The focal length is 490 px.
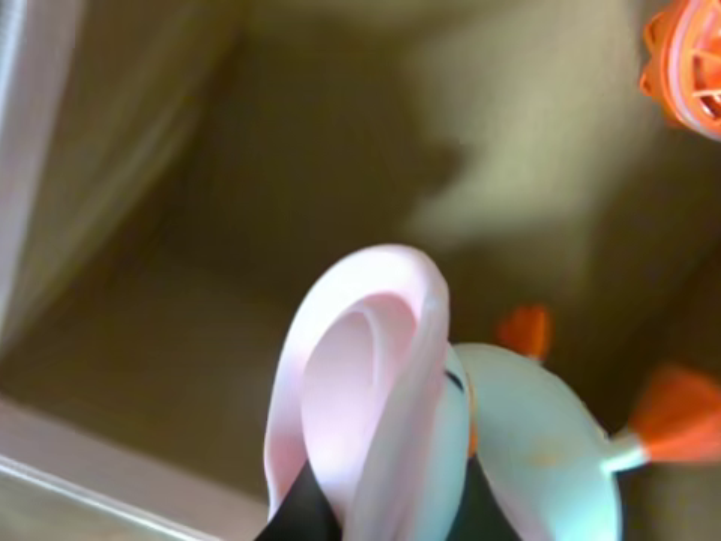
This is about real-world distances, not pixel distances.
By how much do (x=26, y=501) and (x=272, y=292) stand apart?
0.171 meters

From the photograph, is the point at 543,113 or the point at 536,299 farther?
the point at 536,299

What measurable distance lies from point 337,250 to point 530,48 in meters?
0.092

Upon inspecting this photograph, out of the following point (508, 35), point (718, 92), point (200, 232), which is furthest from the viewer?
point (200, 232)

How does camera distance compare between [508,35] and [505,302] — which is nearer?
[508,35]

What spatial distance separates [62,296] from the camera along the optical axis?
119 millimetres

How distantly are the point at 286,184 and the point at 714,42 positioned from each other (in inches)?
5.09

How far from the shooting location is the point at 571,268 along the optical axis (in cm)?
18.0

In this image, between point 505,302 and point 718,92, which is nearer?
point 718,92

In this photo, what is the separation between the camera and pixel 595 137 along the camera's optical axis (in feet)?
0.531

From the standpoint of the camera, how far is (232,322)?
17.4cm

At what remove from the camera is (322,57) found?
15.3cm

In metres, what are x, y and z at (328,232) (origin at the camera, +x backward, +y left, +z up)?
(-0.177, 0.012, 0.014)

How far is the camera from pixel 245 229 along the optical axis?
17.7 cm

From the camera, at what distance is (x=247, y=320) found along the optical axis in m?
0.178

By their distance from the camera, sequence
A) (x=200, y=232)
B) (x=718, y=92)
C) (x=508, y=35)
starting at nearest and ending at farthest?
(x=718, y=92) < (x=508, y=35) < (x=200, y=232)

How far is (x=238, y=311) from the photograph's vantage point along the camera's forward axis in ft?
0.588

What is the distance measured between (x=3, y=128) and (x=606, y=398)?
0.204 m

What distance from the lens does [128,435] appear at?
0.111 meters

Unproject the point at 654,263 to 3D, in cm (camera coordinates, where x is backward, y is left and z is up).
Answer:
(-17.9, -10.8, 0.2)

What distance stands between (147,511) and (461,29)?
154mm

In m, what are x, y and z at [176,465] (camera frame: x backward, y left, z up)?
(-0.111, 0.042, -0.044)

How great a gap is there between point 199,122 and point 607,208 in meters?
0.144
